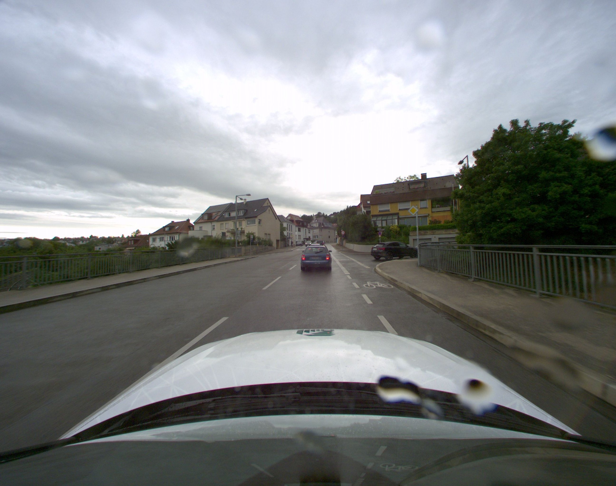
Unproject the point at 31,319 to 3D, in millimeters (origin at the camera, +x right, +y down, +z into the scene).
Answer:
(-6637, 1817, 5450)

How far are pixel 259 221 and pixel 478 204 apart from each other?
47.5 metres

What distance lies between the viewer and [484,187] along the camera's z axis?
1374 centimetres

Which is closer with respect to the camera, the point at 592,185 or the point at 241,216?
the point at 592,185

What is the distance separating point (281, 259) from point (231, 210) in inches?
1549

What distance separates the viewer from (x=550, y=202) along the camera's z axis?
12.0 metres

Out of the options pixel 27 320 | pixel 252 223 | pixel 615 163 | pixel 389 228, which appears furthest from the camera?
pixel 252 223

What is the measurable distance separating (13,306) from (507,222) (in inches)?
795

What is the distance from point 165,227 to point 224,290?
68800mm

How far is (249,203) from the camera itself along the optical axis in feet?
185

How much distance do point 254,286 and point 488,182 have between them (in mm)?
14753

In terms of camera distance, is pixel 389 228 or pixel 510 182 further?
pixel 389 228

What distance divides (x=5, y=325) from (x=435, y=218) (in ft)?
125

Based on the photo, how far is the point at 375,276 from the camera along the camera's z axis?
10382 mm

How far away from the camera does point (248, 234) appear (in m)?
43.7

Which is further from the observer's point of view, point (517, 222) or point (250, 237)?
point (250, 237)

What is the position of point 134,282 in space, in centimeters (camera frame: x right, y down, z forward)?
(-793, 181, 1029)

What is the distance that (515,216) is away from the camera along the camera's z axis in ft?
41.3

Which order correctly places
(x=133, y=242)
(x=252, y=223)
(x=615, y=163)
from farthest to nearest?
1. (x=133, y=242)
2. (x=252, y=223)
3. (x=615, y=163)

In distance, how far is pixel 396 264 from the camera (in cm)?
1382

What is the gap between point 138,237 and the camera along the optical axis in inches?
2996

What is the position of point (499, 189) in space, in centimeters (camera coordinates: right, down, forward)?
(1049, -292, 1293)

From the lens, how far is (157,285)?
974cm
